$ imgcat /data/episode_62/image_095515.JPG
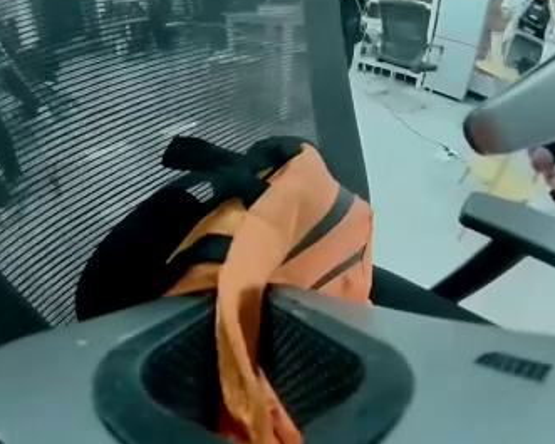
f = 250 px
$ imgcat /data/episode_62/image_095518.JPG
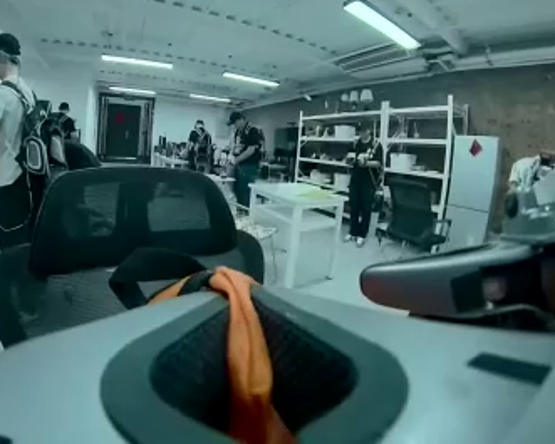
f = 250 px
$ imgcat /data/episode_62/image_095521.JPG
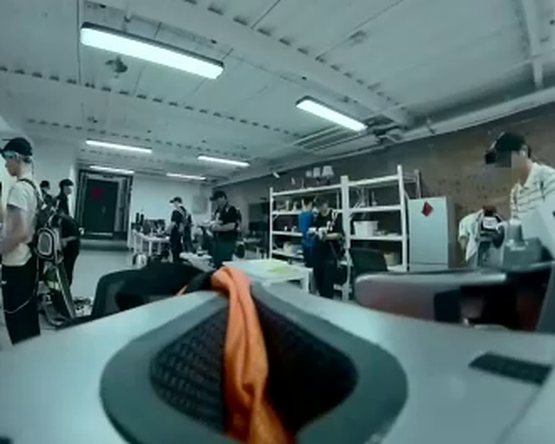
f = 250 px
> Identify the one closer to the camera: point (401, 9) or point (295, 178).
point (401, 9)
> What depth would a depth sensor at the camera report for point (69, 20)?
~1.36 m
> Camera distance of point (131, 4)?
~1.18 m
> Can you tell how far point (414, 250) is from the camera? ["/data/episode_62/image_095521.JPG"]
~3.48 m
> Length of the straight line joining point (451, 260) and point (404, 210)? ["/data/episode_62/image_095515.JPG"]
~0.36 m
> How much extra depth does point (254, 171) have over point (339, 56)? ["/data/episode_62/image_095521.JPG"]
~2.99 m
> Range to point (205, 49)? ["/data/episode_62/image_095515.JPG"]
~0.20 m
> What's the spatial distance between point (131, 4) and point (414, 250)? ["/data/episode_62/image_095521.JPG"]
~4.21 m
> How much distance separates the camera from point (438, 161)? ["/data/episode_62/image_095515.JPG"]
~1.69 m
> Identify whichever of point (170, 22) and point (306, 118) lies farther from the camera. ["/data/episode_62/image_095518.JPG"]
point (306, 118)
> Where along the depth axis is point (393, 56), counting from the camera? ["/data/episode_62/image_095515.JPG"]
~2.08 m
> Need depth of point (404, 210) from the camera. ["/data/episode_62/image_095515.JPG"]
~1.38 m
